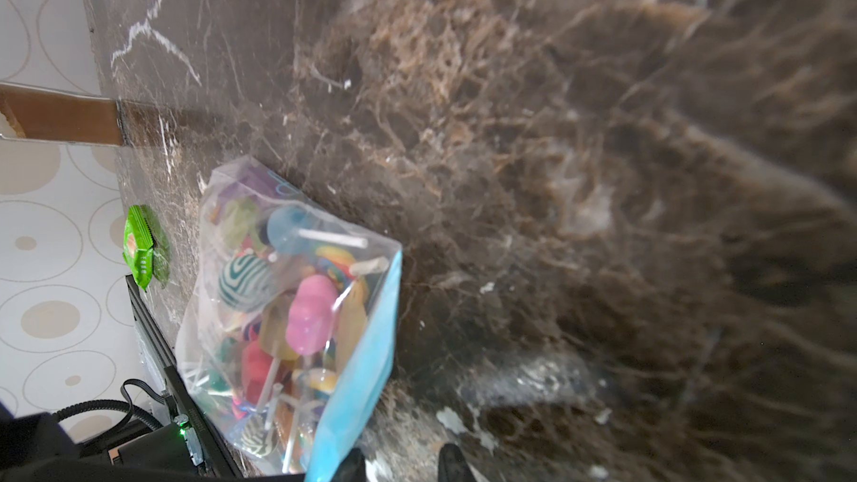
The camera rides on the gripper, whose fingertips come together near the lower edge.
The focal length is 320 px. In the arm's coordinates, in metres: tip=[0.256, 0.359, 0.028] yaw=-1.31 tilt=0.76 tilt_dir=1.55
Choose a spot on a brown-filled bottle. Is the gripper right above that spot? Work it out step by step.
Brown-filled bottle: at (47, 114)
Spot straight below the gripper: (435, 433)
Error right in the picture ≈ -0.379 m
Error up in the picture ≈ 0.128 m
Picture right, in the arm's axes = (cos(yaw), sin(yaw)) = (cos(-1.31), sin(-1.31)) = (0.258, -0.966)
Picture up, in the arm's axes = (-sin(yaw), cos(yaw)) = (0.966, 0.258)
Move = error right · picture right + error up · picture up = -0.379 · (0.258, -0.966) + 0.128 · (0.966, 0.258) = (0.026, 0.399) m
Target = tip + move = (0.256, 0.359) + (0.026, 0.399) = (0.282, 0.758) m
Length of the move = √(0.026² + 0.399²) = 0.400 m
Lined up (within 0.02 m)? 0.400 ≥ 0.02, so no
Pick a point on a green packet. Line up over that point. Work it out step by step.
Green packet: at (143, 245)
Spot straight below the gripper: (435, 433)
Error right in the picture ≈ -0.363 m
Error up in the picture ≈ 0.017 m
Picture right, in the arm's axes = (cos(yaw), sin(yaw)) = (cos(-1.31), sin(-1.31)) = (0.258, -0.966)
Picture up, in the arm's axes = (-sin(yaw), cos(yaw)) = (0.966, 0.258)
Move = error right · picture right + error up · picture up = -0.363 · (0.258, -0.966) + 0.017 · (0.966, 0.258) = (-0.077, 0.355) m
Target = tip + move = (0.256, 0.359) + (-0.077, 0.355) = (0.179, 0.714) m
Length of the move = √((-0.077)² + 0.355²) = 0.363 m
Lined up to begin with (within 0.02 m)? 0.363 ≥ 0.02, so no
